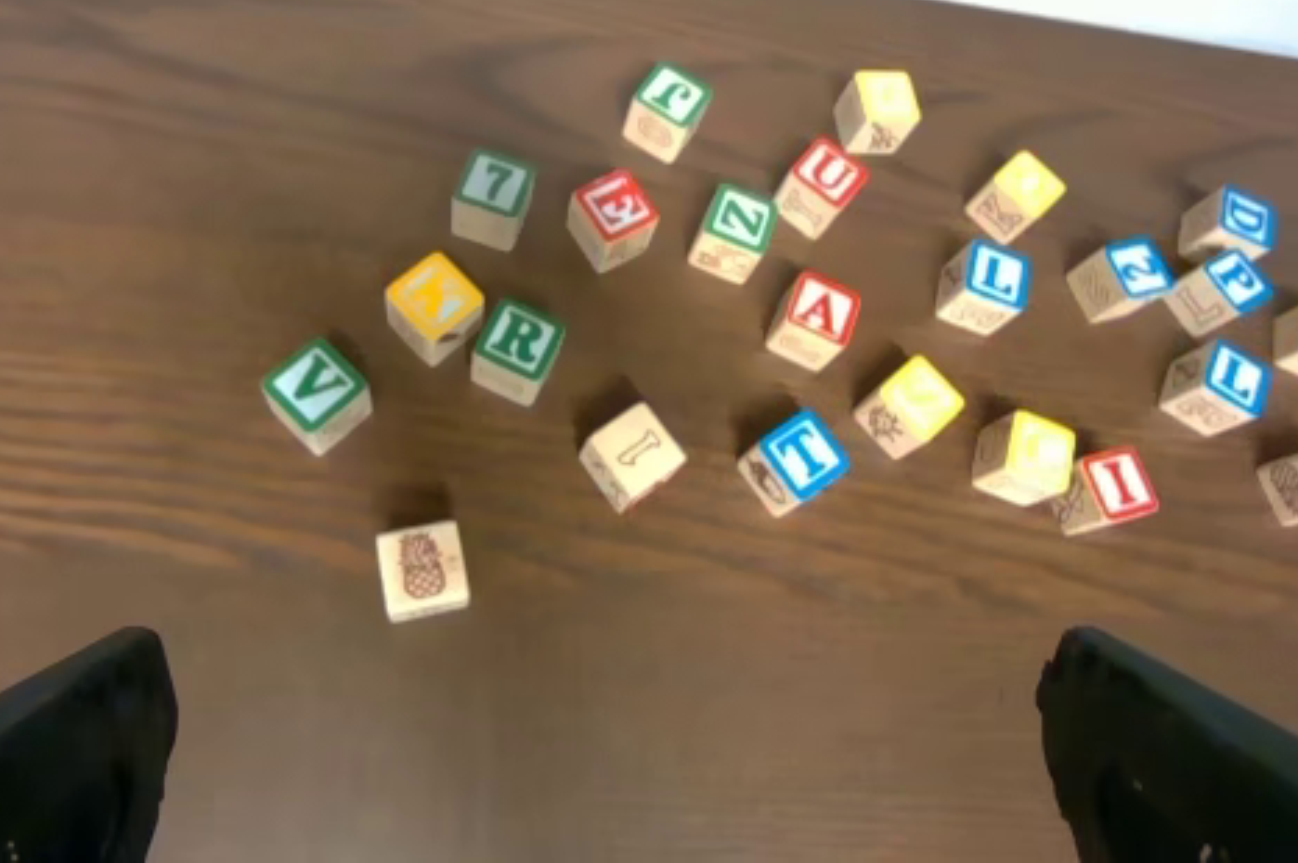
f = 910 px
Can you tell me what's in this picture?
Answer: Wooden alphabet blocks are scattered across a dark brown wood surface, with two dark gripper fingers at the lower corners.
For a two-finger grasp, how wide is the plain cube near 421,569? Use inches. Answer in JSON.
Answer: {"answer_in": 1.2}
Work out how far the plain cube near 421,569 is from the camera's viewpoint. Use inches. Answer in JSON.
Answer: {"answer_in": 13.1}
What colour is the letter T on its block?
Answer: The T is white on a blue background.
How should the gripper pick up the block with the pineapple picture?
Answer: Grip it gently by opposite sides.
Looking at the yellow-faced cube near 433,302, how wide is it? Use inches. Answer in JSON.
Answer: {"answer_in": 1.4}
